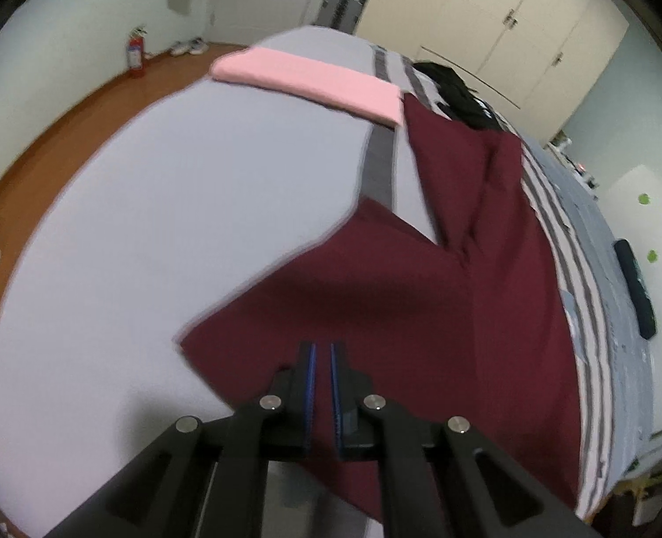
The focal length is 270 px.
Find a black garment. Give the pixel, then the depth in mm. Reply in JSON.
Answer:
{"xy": [459, 98], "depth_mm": 559}

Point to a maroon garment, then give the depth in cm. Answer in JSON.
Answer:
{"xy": [397, 306], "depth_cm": 19.8}

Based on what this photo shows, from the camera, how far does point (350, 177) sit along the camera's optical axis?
0.281 meters

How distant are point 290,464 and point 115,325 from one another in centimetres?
14.6

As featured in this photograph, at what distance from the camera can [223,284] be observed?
0.589 feet

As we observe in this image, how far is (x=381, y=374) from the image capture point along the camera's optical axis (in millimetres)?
170

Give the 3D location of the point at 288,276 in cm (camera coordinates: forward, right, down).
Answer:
(18.7, -3.0, 0.5)

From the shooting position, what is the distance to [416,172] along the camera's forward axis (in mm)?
325

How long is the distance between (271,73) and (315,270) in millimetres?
345

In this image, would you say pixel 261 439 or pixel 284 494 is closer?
pixel 261 439

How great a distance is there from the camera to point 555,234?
1.383ft

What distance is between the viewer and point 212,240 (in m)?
0.193

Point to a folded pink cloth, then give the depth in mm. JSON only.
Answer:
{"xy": [305, 83], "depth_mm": 344}

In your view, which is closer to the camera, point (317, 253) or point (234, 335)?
point (234, 335)

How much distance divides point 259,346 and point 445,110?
0.652 m

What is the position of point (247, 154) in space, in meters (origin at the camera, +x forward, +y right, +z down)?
(0.254, -0.086, -0.119)

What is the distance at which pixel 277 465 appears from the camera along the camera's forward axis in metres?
0.130

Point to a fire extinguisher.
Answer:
(135, 52)

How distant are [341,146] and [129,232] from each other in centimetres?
25.2

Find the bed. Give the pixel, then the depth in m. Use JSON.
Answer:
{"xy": [177, 186], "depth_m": 0.208}

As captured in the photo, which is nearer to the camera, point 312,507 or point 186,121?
point 312,507

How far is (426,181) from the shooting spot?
0.308 meters
